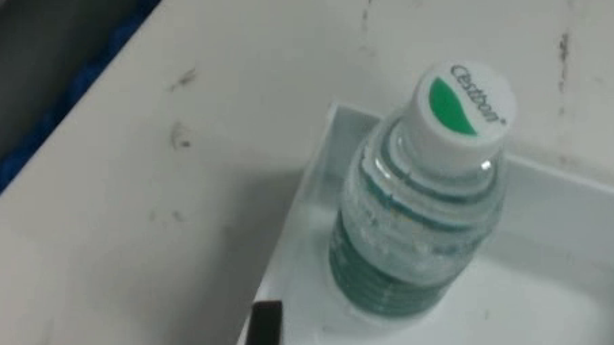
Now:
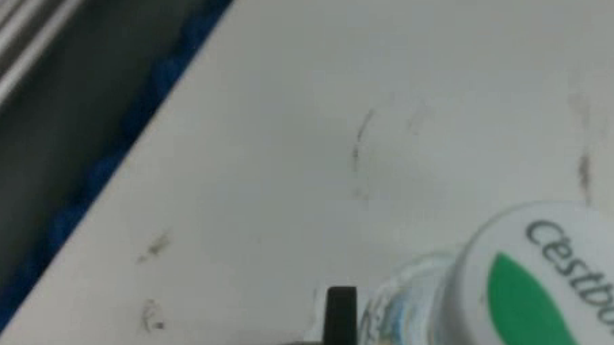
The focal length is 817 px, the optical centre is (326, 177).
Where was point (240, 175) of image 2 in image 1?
[261, 26]
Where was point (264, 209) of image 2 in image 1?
[281, 56]
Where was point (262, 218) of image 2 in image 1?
[279, 64]
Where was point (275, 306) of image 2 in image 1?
[287, 137]
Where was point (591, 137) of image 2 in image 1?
[572, 19]
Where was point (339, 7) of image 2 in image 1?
out of view
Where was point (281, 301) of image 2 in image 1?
[292, 133]
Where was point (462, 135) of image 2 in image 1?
[460, 9]
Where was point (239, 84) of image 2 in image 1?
out of view
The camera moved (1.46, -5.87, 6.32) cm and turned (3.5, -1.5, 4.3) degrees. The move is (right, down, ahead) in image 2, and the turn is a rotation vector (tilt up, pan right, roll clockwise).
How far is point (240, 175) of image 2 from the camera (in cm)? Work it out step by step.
Match in image 1: (261, 26)
Lens distortion: small
Without the rotation = (261, 26) rotated by (-3.5, 1.5, -4.3) degrees = (274, 82)
Disparity in y = 82 - 175 = -93 px
Pixels from centre = 82 - 177 = -95 px
Depth = (focal length * move down - pixels from centre * move ahead) / disparity = (817 * (-5.87) - (-95) * 6.32) / (-93) = (-4795.79 - (-600.4)) / (-93) = -4195.39 / (-93) = 45.1 cm
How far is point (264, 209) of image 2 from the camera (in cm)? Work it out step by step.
Match in image 1: (281, 56)
Lens distortion: small
Without the rotation = (281, 56) rotated by (-3.5, 1.5, -4.3) degrees = (296, 110)
Disparity in y = 110 - 209 = -99 px
Pixels from centre = 110 - 177 = -67 px
Depth = (focal length * move down - pixels from centre * move ahead) / disparity = (817 * (-5.87) - (-67) * 6.32) / (-99) = (-4795.79 - (-423.44)) / (-99) = -4372.35 / (-99) = 44.2 cm
